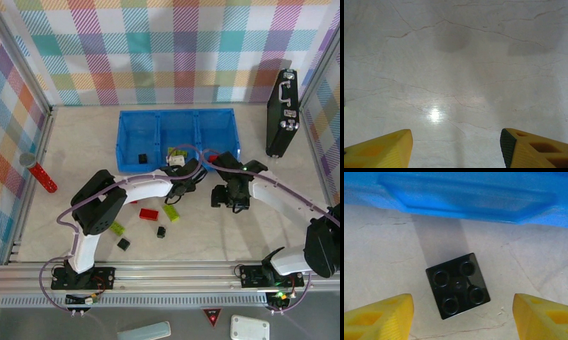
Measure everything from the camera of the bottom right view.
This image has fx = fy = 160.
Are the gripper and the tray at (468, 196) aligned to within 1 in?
No
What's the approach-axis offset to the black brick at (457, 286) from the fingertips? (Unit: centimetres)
0.6 cm
